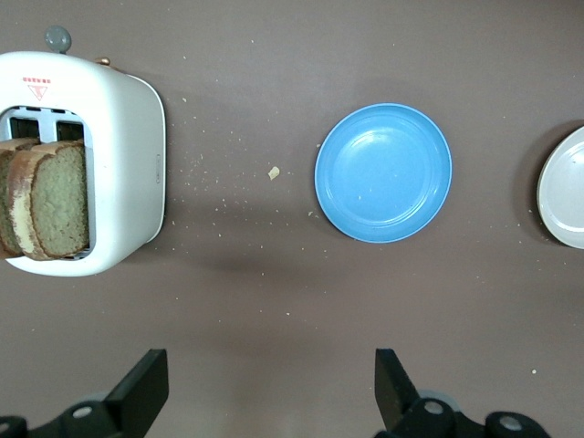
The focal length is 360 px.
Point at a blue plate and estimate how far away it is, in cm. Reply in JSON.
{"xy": [384, 163], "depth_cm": 51.3}
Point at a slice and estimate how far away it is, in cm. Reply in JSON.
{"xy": [47, 180], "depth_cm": 30.3}
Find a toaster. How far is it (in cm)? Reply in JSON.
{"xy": [57, 96], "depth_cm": 32.6}
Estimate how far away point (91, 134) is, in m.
0.337
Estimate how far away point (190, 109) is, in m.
0.488
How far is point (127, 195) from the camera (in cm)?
37.2
